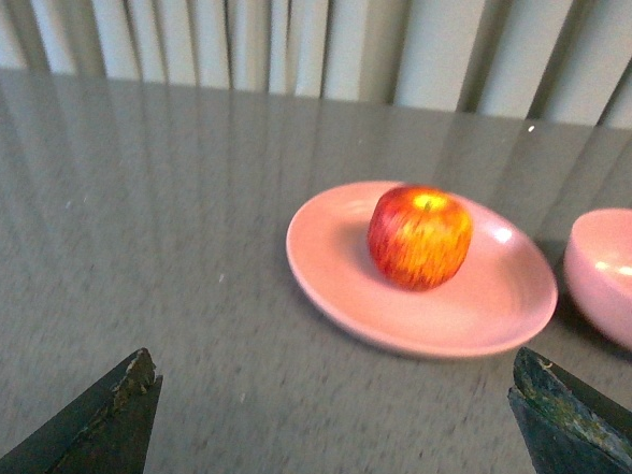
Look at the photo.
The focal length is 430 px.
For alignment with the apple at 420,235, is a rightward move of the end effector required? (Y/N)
Y
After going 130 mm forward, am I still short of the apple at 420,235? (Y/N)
Y
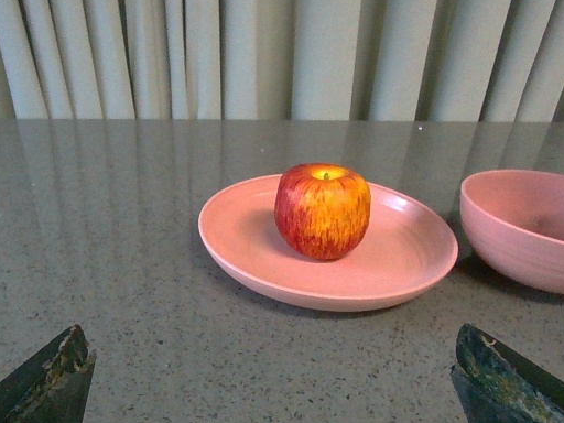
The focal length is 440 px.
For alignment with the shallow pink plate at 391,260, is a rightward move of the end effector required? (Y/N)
Y
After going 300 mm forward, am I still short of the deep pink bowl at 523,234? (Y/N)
N
